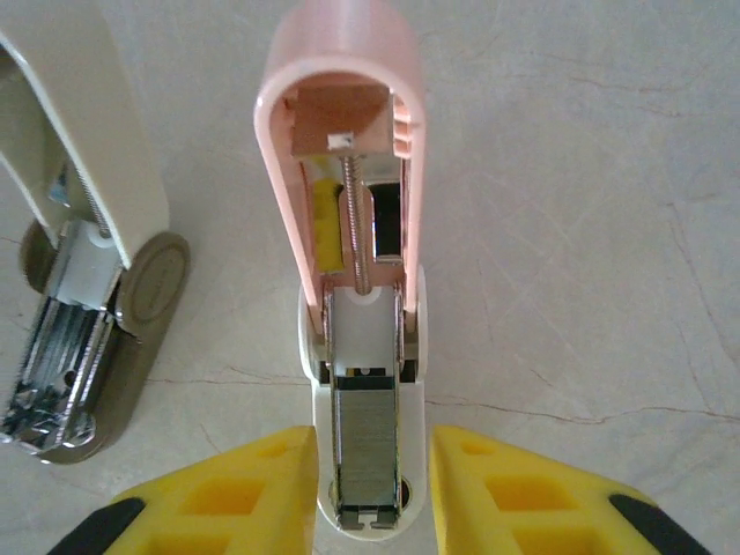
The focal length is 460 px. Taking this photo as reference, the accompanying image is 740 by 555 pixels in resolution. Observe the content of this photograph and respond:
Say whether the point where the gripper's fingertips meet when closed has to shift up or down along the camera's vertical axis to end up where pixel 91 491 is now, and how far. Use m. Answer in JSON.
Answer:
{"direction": "down", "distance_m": 0.022}

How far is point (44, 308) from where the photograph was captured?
10.3cm

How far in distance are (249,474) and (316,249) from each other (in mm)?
41

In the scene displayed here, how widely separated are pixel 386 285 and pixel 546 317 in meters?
0.048

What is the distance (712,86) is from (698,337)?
66 mm

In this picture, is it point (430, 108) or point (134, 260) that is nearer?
point (134, 260)

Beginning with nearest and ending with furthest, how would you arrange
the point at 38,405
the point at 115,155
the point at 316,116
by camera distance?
1. the point at 316,116
2. the point at 115,155
3. the point at 38,405

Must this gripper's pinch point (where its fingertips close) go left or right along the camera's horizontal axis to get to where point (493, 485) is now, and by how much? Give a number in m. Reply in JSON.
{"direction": "right", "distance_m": 0.018}

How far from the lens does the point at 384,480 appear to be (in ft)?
0.331

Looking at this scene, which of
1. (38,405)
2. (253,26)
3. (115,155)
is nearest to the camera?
(115,155)

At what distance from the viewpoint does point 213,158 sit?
0.123 metres

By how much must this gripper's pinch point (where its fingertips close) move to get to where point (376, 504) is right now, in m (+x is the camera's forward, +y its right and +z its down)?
(0.008, 0.001, 0.015)

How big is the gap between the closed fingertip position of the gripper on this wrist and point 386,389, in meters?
0.014

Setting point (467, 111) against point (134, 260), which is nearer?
point (134, 260)

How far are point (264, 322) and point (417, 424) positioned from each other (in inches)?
1.87

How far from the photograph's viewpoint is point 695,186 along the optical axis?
0.117 meters

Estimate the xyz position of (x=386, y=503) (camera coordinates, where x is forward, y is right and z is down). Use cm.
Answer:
(10.1, 0.5, 5.0)

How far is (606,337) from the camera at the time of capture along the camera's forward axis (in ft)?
0.381

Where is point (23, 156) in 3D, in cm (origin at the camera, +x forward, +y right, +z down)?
(8.3, -6.3, -2.3)

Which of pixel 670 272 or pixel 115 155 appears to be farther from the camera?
pixel 670 272

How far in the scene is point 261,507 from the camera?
6.2 centimetres

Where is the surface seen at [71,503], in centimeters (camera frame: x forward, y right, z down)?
(12.1, -7.9, 6.0)

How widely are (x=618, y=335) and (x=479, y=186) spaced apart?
5.2 centimetres

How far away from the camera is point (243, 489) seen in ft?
0.232

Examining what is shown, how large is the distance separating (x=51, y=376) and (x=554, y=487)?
10.8 centimetres

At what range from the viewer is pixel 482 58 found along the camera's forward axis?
0.121m

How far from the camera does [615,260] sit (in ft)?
0.384
